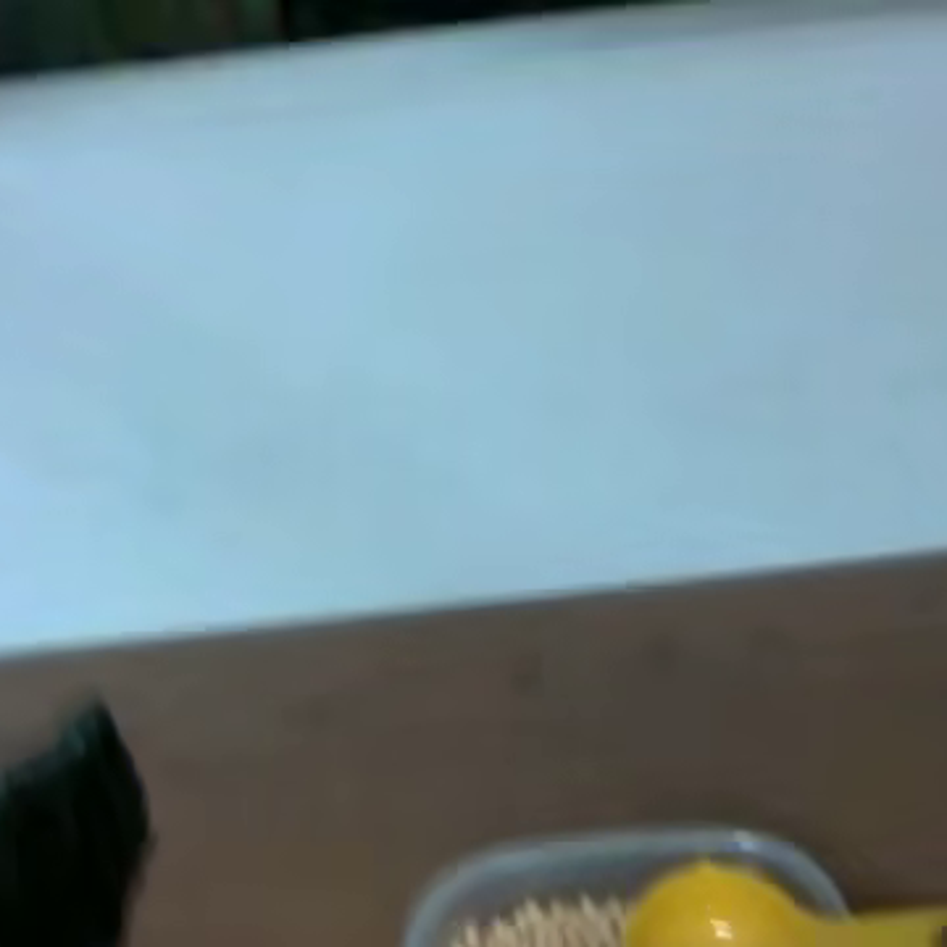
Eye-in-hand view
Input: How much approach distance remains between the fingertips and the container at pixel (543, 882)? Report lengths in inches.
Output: 6.4
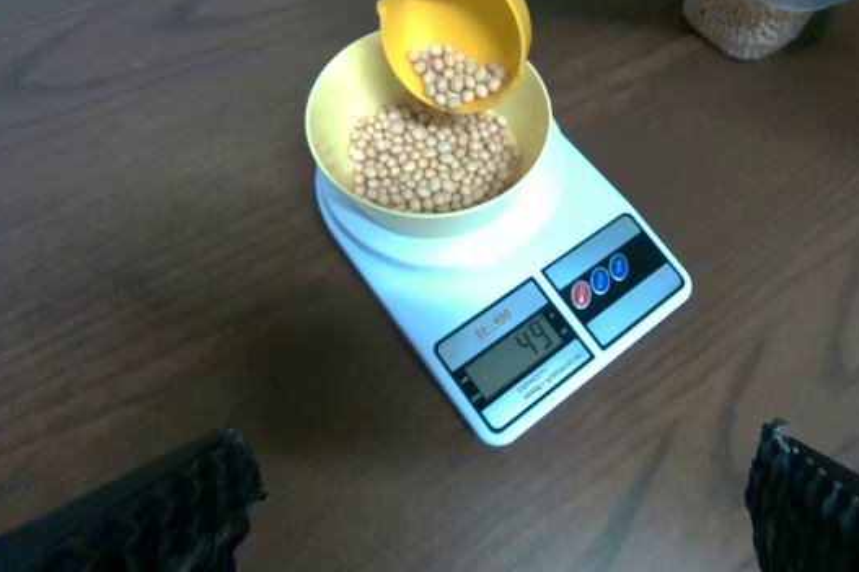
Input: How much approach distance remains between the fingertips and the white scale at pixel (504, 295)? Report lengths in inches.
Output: 7.2
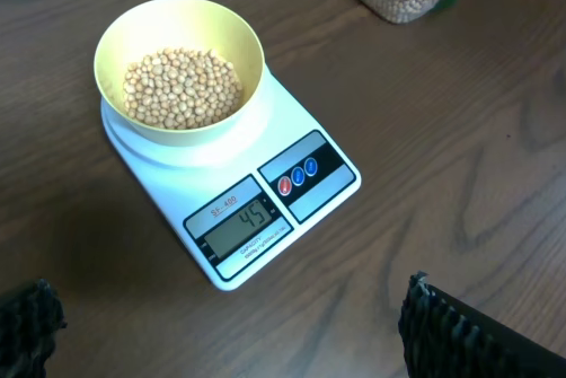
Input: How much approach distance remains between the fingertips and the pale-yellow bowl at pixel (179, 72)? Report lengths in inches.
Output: 9.0
